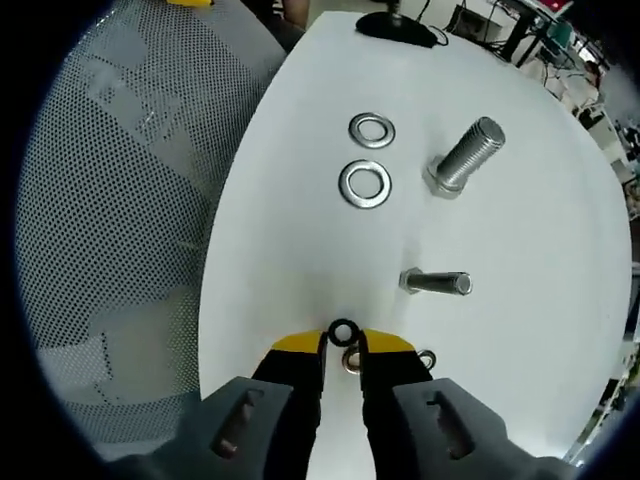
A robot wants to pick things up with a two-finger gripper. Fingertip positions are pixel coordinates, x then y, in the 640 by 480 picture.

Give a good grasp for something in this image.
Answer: [[430, 316], [436, 248]]

